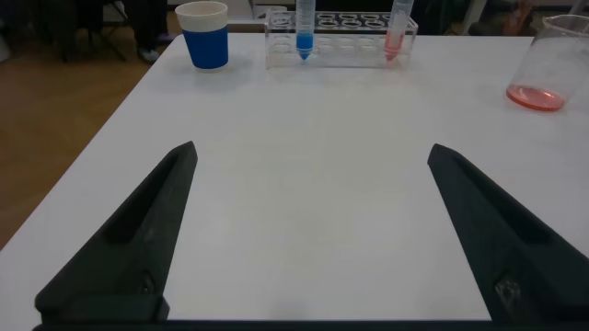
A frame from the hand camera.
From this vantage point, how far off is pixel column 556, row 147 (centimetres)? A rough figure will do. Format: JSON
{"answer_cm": 35}
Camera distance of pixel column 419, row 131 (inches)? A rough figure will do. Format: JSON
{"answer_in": 15}
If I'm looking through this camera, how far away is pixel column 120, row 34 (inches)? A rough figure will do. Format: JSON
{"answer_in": 100}
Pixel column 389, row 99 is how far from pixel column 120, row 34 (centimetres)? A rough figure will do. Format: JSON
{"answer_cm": 284}
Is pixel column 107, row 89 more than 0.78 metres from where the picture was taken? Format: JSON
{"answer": true}
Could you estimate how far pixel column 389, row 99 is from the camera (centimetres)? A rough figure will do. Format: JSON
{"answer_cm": 43}
